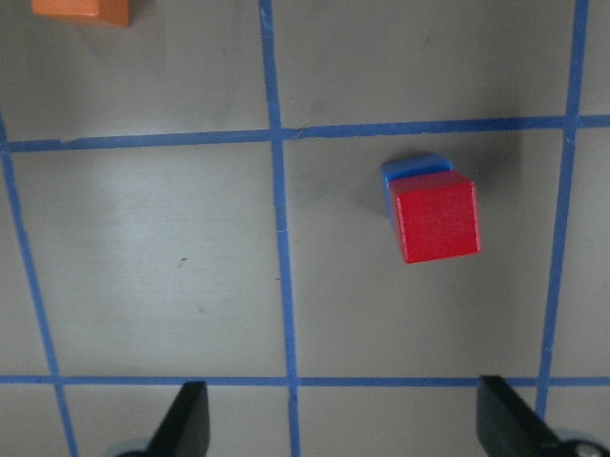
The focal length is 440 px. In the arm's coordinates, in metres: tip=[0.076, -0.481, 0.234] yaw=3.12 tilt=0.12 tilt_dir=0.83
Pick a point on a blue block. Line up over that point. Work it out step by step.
Blue block: pixel (426, 164)
Spot straight below the gripper: (341, 239)
Offset right in the image ≈ 0.063 m
Offset up in the image ≈ 0.067 m
Image right, in the arm's axes = (cos(yaw), sin(yaw)) = (cos(3.12), sin(3.12)) = (-1.000, 0.022)
Image up, in the arm's axes = (-sin(yaw), cos(yaw)) = (-0.022, -1.000)
Move = offset right * image right + offset up * image up = 0.063 * (-1.000, 0.022) + 0.067 * (-0.022, -1.000) = (-0.064, -0.066) m
New position = tip + move = (0.076, -0.481) + (-0.064, -0.066) = (0.012, -0.547) m
Length of the move = sqrt((-0.064)^2 + (-0.066)^2) = 0.092 m
Already lined up (within 0.02 m)? 0.092 >= 0.02, so no
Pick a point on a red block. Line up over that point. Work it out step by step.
Red block: pixel (435, 204)
Spot straight below the gripper: (341, 239)
Offset right in the image ≈ 0.060 m
Offset up in the image ≈ 0.045 m
Image right, in the arm's axes = (cos(yaw), sin(yaw)) = (cos(3.12), sin(3.12)) = (-1.000, 0.022)
Image up, in the arm's axes = (-sin(yaw), cos(yaw)) = (-0.022, -1.000)
Move = offset right * image right + offset up * image up = 0.060 * (-1.000, 0.022) + 0.045 * (-0.022, -1.000) = (-0.061, -0.044) m
New position = tip + move = (0.076, -0.481) + (-0.061, -0.044) = (0.015, -0.525) m
Length of the move = sqrt((-0.061)^2 + (-0.044)^2) = 0.075 m
Already lined up (within 0.02 m)? 0.075 >= 0.02, so no
